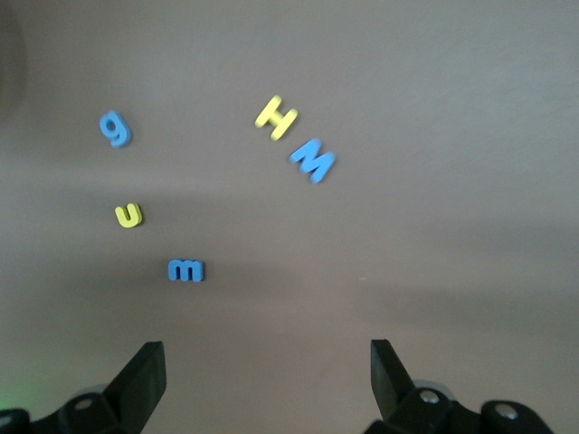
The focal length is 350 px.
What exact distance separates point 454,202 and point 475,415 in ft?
0.922

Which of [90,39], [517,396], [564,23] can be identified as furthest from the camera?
[517,396]

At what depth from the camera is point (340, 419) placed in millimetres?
411

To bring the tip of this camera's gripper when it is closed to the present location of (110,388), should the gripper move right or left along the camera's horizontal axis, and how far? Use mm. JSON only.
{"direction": "left", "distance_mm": 48}

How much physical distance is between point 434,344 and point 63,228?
1.426 feet

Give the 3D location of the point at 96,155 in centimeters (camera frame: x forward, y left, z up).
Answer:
(37.2, 20.9, 6.8)

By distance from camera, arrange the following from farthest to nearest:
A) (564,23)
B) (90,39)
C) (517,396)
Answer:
1. (517,396)
2. (90,39)
3. (564,23)

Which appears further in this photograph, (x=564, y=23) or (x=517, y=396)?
(x=517, y=396)

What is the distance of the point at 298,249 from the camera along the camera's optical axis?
0.374 m

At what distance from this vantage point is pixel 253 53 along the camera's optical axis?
33.8 cm

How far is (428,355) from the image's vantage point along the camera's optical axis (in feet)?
1.266

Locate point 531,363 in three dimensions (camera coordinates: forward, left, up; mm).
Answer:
(377, -261, -158)

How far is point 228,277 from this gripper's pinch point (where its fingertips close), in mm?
232

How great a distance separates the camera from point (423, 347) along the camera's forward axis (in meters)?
0.385

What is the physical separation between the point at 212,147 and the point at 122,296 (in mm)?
204

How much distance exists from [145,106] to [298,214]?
193mm

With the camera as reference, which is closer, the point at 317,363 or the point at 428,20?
the point at 428,20

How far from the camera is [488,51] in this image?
1.051 feet

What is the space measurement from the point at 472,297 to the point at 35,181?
0.492 m

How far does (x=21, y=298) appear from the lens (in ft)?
1.366

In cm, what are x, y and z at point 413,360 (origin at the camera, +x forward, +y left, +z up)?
(38.9, -13.7, -15.8)

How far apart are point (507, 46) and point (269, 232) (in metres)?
0.287

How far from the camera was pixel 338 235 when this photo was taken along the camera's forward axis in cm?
36.8

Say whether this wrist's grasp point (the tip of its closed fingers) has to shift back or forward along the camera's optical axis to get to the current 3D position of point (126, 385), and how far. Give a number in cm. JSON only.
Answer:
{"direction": "back", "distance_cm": 4.9}

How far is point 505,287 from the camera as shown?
0.363 m

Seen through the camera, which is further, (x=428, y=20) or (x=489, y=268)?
(x=489, y=268)

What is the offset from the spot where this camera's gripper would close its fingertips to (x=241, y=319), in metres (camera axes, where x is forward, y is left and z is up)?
(0.233, 0.046, -0.055)
